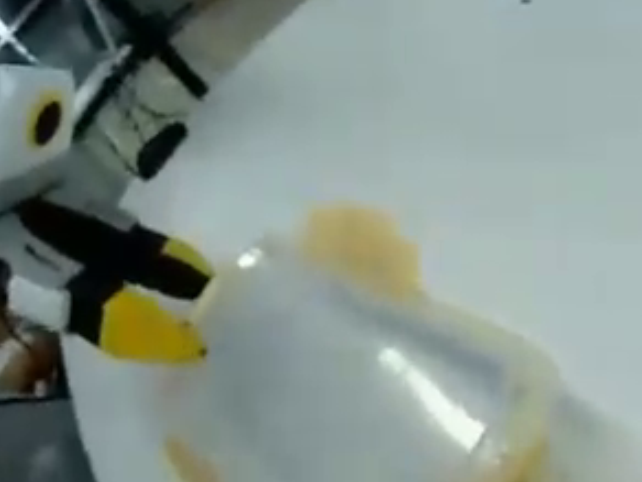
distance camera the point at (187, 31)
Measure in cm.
roughly 495.1 cm
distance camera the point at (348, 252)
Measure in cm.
roughly 30.4 cm
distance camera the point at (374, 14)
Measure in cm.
roughly 54.4 cm
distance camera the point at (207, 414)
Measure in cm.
roughly 29.9 cm
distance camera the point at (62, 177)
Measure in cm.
roughly 25.0 cm
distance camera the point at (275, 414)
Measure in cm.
roughly 25.6 cm
